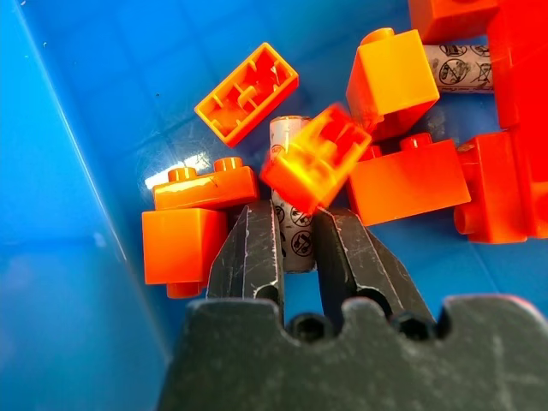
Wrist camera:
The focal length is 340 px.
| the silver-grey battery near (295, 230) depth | 0.107 metres |
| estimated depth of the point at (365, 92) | 0.086 metres |
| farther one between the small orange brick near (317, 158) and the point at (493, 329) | The small orange brick near (317, 158) |
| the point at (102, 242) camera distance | 0.105 metres |
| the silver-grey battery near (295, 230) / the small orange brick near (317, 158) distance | 0.033 metres |
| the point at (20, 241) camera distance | 0.077 metres |
